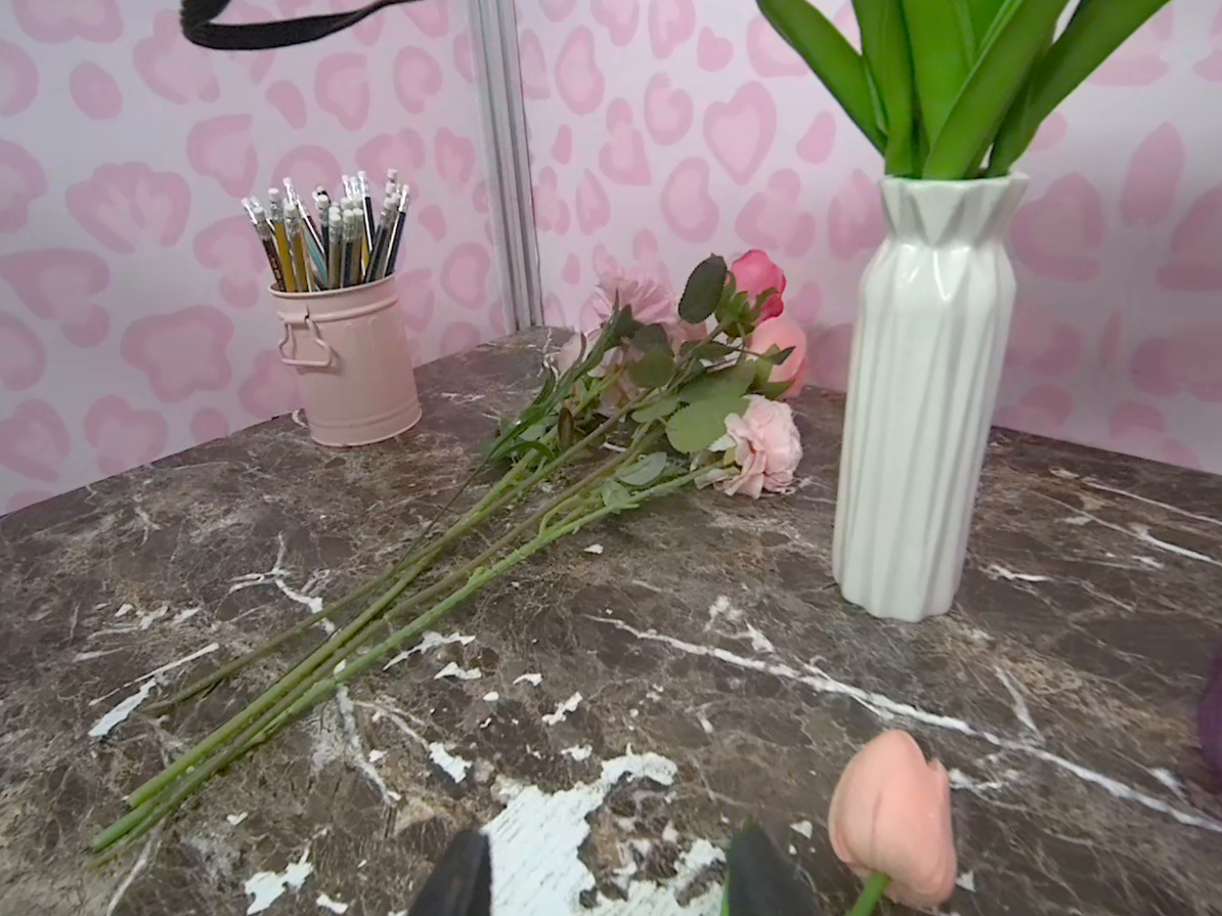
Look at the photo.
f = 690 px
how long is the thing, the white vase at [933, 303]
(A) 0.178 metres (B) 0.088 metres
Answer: A
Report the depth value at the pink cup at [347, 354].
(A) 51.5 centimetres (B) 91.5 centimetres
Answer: A
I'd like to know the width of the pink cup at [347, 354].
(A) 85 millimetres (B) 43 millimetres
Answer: A
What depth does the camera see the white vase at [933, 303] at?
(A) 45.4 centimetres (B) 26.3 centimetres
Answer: B
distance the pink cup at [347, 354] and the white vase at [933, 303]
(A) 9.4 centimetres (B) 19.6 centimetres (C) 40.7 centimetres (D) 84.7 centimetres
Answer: C
